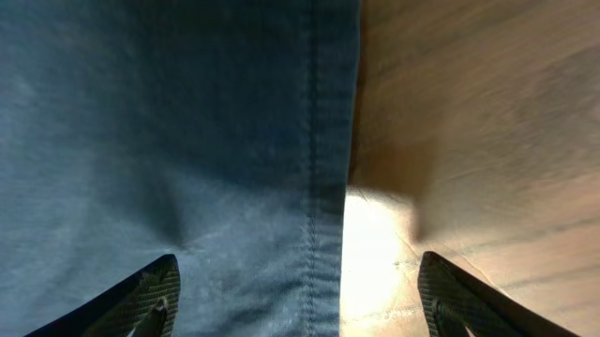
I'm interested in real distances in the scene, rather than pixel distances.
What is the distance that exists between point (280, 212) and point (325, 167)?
0.022 meters

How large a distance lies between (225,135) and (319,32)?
0.038 metres

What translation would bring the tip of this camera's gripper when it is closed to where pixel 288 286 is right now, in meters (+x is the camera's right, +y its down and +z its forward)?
(-0.003, 0.008, 0.015)

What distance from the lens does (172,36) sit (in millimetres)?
78

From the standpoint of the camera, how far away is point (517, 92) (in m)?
0.080

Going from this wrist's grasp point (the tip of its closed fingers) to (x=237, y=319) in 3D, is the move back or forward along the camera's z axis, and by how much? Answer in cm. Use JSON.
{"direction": "forward", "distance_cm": 2.7}

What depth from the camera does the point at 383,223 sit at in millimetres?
101

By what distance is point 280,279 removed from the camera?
109mm

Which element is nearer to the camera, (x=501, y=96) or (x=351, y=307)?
(x=501, y=96)

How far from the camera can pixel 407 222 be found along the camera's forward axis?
0.327 ft

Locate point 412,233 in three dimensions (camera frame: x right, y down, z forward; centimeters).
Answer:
(3.9, 2.2, 10.1)

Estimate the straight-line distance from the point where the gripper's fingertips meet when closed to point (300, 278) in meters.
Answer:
0.014

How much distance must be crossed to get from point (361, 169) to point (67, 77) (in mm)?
89

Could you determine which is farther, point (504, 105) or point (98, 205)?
point (98, 205)

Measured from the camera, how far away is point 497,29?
0.245 feet

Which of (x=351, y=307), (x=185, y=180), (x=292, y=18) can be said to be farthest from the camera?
(x=351, y=307)

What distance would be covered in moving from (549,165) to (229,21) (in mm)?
98

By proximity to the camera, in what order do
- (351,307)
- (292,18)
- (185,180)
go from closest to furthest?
(292,18), (185,180), (351,307)

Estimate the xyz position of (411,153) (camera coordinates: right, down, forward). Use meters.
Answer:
(0.034, -0.004, 0.090)

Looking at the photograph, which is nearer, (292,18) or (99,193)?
(292,18)

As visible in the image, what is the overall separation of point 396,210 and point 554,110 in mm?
50

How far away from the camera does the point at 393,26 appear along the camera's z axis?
3.03 inches

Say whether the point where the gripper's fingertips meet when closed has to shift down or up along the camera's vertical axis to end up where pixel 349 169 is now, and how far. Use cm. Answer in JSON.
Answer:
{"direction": "up", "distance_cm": 3.4}

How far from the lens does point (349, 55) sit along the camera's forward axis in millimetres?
78

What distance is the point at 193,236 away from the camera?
0.105m

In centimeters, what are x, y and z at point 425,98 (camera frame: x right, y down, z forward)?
(3.5, -1.9, 8.3)

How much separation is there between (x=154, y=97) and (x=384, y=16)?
6.6 cm
